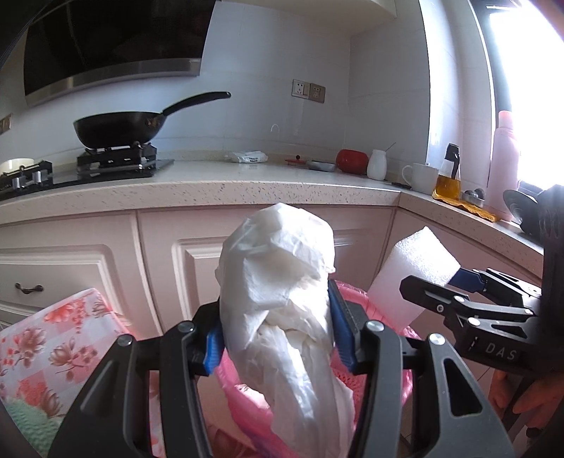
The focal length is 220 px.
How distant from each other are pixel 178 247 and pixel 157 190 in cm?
11.8

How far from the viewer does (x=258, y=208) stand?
38.2cm

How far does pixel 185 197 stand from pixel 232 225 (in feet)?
0.345

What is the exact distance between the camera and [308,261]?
0.094m

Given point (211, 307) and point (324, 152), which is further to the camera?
point (324, 152)

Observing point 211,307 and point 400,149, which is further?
point 400,149

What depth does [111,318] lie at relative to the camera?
0.259 m

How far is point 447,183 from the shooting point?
0.524 meters

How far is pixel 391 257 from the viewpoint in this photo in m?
0.153

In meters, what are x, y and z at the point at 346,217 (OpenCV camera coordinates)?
(0.146, -0.031, 0.471)

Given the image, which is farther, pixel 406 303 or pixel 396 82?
pixel 396 82

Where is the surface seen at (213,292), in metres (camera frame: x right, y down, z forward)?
(-0.139, 0.124, 0.419)

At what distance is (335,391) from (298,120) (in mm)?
1024

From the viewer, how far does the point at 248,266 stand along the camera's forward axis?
0.092m

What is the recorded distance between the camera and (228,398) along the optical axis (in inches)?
5.50

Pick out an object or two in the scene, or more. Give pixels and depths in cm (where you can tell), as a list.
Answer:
- foam block [412,268]: 14.1 cm
- pink liner [357,296]: 29.6 cm
- crumpled white plastic bag [279,289]: 9.0 cm
- floral-cloth table [46,345]

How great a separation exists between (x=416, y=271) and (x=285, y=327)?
0.112 m

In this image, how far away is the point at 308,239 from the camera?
97 millimetres
